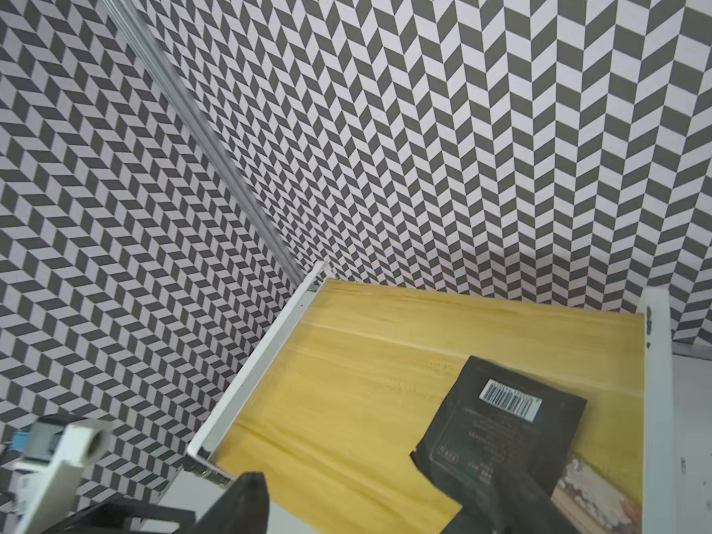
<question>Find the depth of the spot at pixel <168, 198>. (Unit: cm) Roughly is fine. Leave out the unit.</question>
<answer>67</answer>
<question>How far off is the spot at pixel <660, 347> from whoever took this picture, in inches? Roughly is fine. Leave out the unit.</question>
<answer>8</answer>
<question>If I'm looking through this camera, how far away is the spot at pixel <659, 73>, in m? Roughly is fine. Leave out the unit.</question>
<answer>0.33</answer>
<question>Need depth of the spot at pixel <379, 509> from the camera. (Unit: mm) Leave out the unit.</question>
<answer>200</answer>
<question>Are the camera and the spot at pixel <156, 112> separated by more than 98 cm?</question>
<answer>no</answer>
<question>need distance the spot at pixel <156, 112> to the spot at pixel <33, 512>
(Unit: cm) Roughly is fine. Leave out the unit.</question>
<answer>61</answer>
